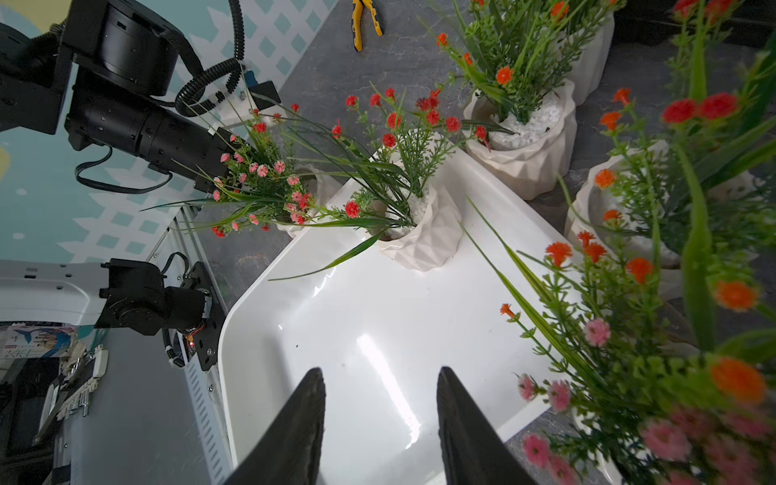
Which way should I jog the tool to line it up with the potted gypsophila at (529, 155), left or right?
Right

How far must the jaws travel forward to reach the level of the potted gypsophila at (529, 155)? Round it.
16 centimetres

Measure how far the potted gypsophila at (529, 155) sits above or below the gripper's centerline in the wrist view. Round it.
Up by 4 centimetres

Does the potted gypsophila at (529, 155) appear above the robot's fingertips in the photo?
Yes

